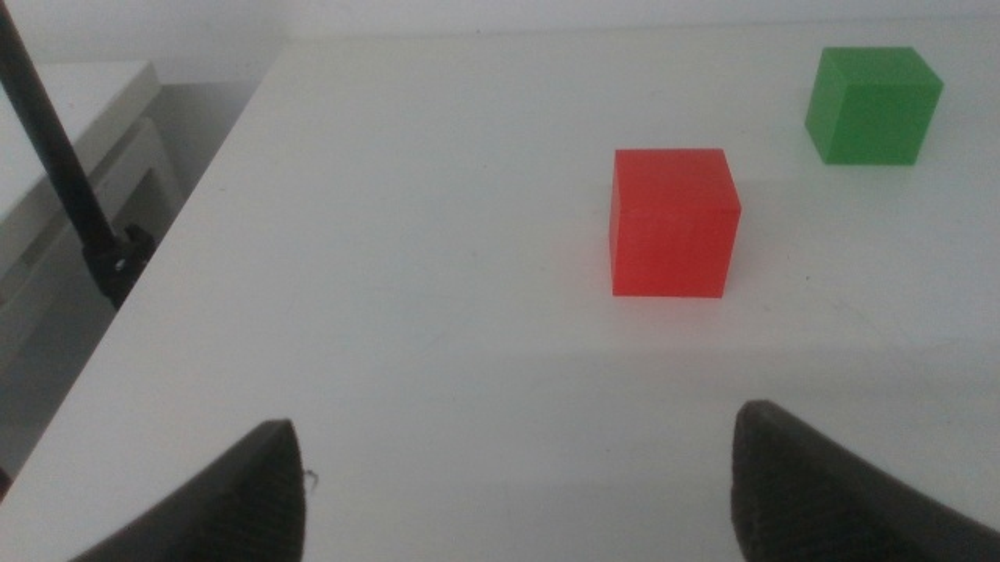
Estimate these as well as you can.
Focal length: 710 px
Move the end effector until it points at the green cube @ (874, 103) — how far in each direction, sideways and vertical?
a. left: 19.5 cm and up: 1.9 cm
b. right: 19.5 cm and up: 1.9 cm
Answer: b.
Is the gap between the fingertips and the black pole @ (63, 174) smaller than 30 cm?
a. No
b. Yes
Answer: a.
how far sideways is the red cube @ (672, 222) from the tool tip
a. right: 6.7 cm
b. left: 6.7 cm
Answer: a.
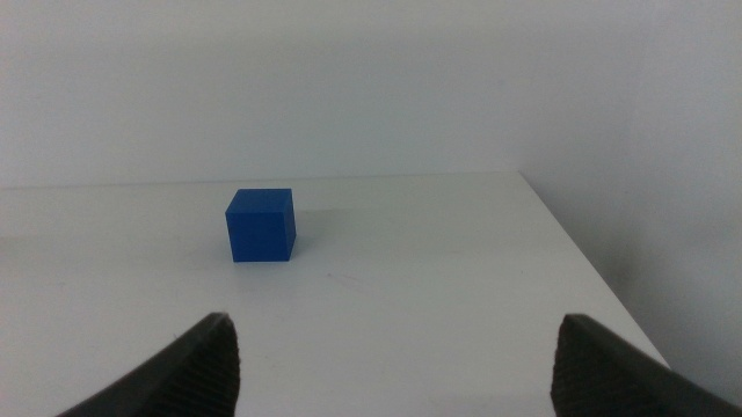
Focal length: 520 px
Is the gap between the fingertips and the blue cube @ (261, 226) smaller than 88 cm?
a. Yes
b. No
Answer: a.
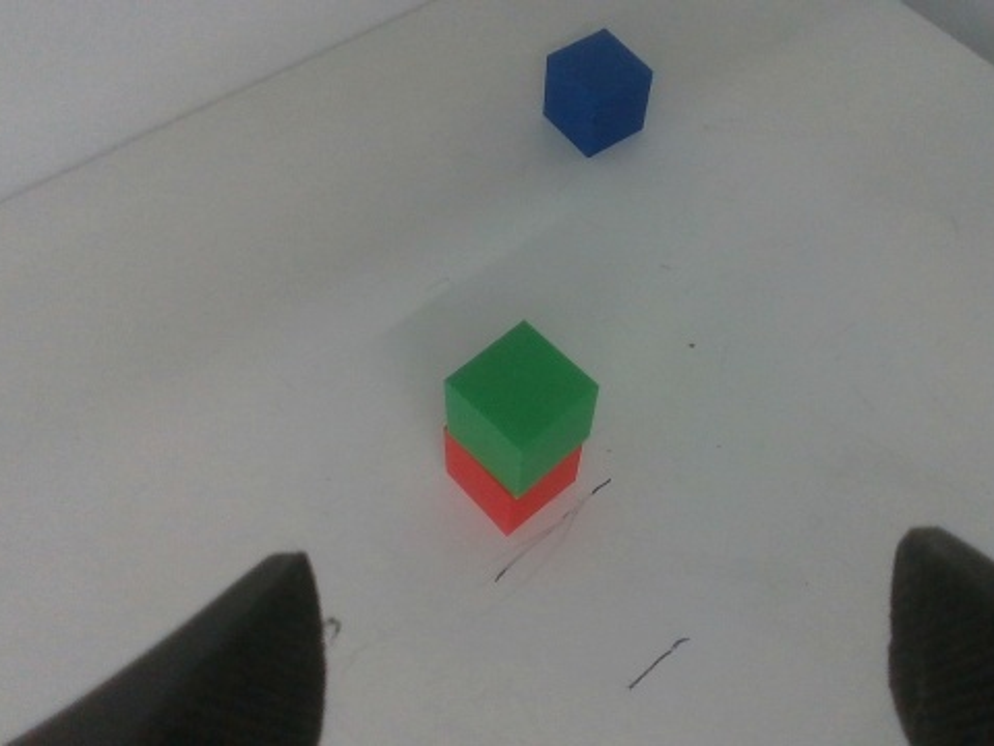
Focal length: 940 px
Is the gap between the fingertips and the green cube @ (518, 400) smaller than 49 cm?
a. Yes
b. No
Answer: a.
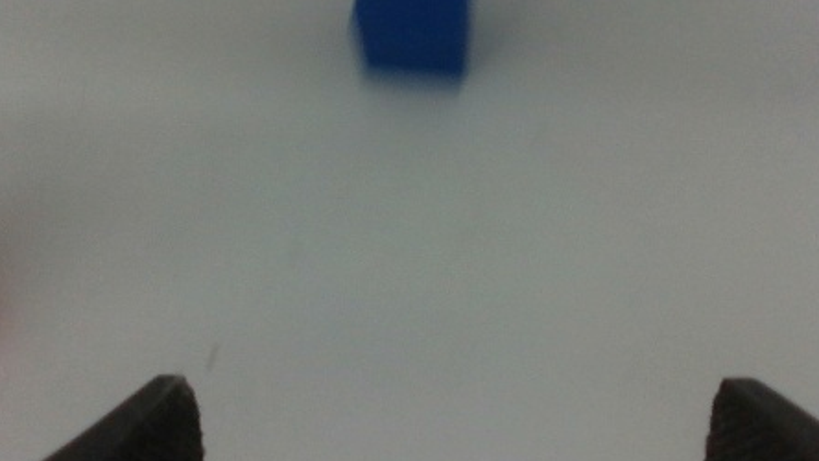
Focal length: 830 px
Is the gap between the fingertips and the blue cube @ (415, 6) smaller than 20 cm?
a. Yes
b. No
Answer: b.
